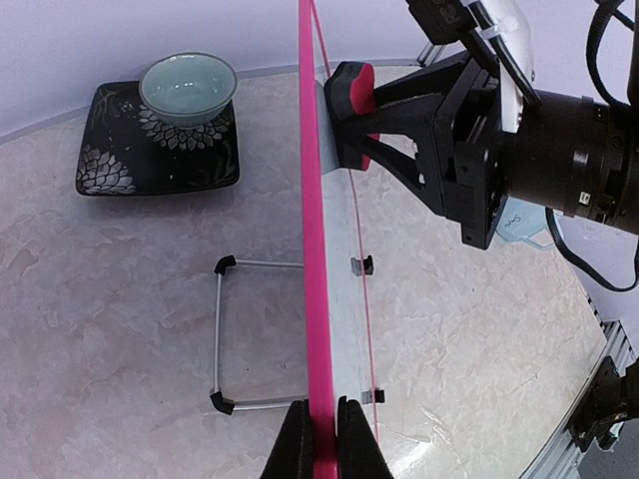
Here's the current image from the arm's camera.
[INFO] front-most of the point at (101, 428), the point at (162, 276): The point at (101, 428)
[INFO] more remote of the point at (216, 374) and the point at (291, 48): The point at (291, 48)
[INFO] the point at (102, 191) camera distance: 33.0 centimetres
[INFO] Euclidean the point at (216, 374)–the point at (223, 230): 15.7 centimetres
[INFO] dist the point at (162, 276) to the point at (102, 191): 11.8 centimetres
[INFO] Euclidean distance the point at (291, 48) to the point at (43, 329): 54.5 centimetres
[INFO] foreground pick, the point at (223, 230) vs the point at (43, 329): The point at (43, 329)
